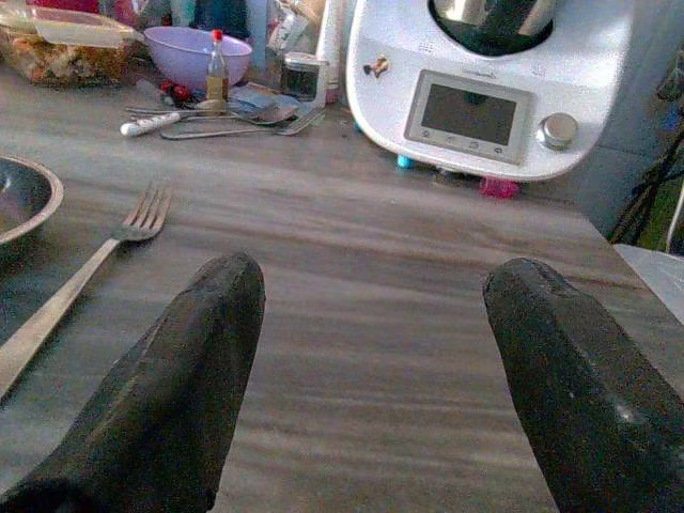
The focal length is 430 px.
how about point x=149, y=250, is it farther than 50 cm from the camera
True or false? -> False
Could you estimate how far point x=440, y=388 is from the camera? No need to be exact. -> The depth is 20 cm.
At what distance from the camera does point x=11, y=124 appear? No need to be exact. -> Roughly 37 cm from the viewpoint.
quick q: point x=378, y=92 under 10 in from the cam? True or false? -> False
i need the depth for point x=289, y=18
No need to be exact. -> I'd estimate 62 cm.
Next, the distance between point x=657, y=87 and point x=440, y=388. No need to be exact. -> I get 65 cm.
